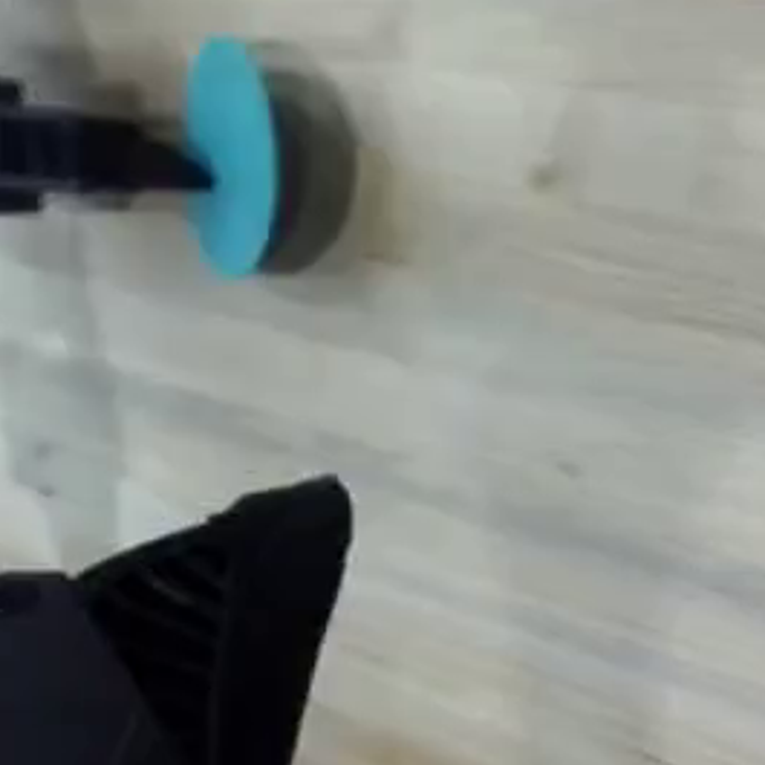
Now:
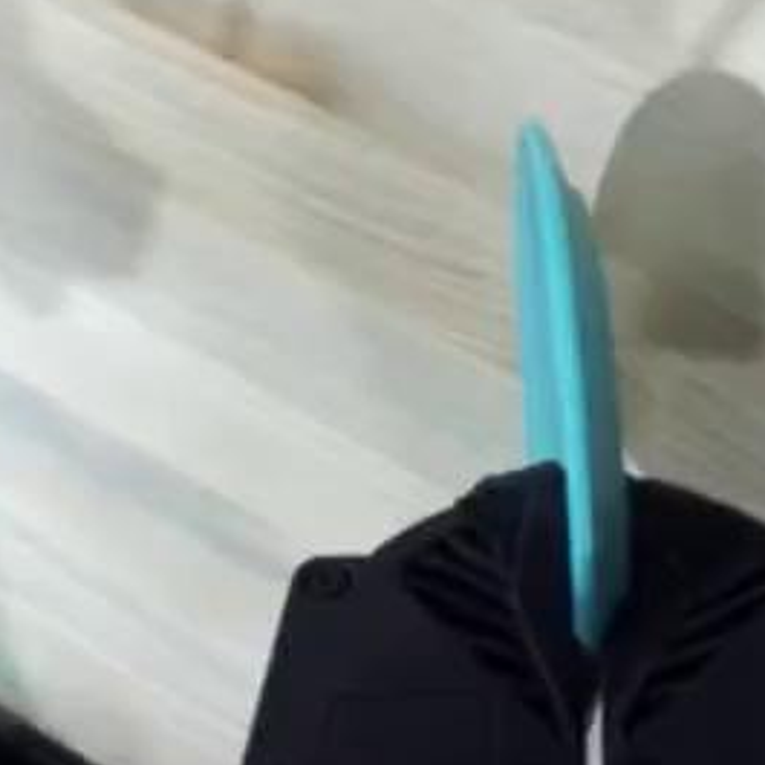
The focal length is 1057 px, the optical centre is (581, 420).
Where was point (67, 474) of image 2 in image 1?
[152, 423]
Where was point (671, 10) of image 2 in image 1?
[405, 26]
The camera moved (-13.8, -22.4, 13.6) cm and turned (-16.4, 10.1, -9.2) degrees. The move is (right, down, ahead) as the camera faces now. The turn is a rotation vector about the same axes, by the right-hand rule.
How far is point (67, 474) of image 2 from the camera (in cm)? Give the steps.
Same point in image 1: (152, 423)
Lens distortion: small
With the camera's turn undone = (152, 423) rotated by (16.4, -10.1, 9.2) degrees = (-84, -1)
Shift in y = -1 - 474 = -475 px
Pixels from centre = -1 - 420 = -421 px
Depth = (focal length × move down - pixels from centre × move ahead) / shift = (1057 × (-22.4) - (-421) × 13.6) / (-475) = (-23676.8 - (-5725.6)) / (-475) = -17951.2 / (-475) = 37.8 cm
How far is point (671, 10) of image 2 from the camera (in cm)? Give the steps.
Same point in image 1: (405, 26)
Lens distortion: small
With the camera's turn undone = (405, 26) rotated by (16.4, -10.1, 9.2) degrees = (264, -450)
Shift in y = -450 - 10 = -460 px
Pixels from centre = -450 - 420 = -870 px
Depth = (focal length × move down - pixels from centre × move ahead) / shift = (1057 × (-22.4) - (-870) × 13.6) / (-460) = (-23676.8 - (-11832)) / (-460) = -11844.8 / (-460) = 25.7 cm
